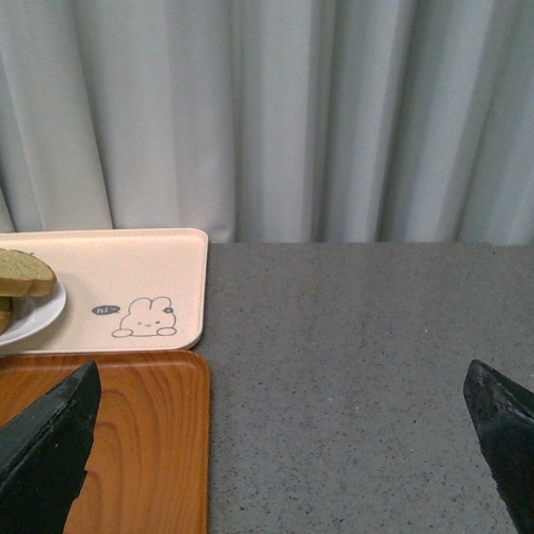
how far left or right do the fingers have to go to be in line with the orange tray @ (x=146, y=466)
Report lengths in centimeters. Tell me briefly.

Compared with the fingertips, the orange tray @ (x=146, y=466) sits off to the side by 7.8cm left.

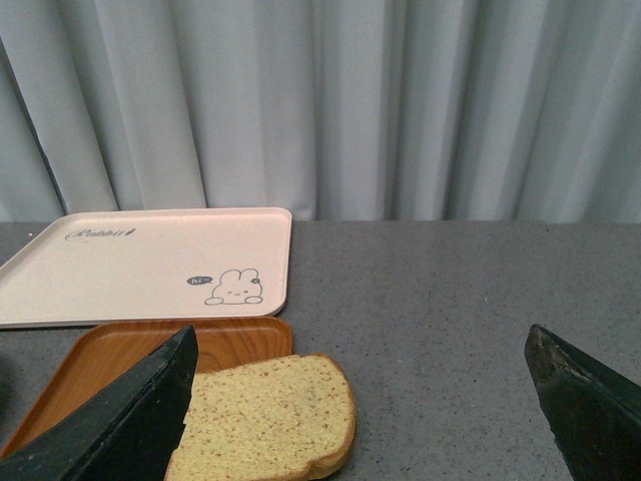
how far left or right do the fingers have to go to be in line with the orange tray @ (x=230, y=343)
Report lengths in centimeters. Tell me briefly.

Compared with the fingertips, the orange tray @ (x=230, y=343) sits off to the side by 10.3cm left.

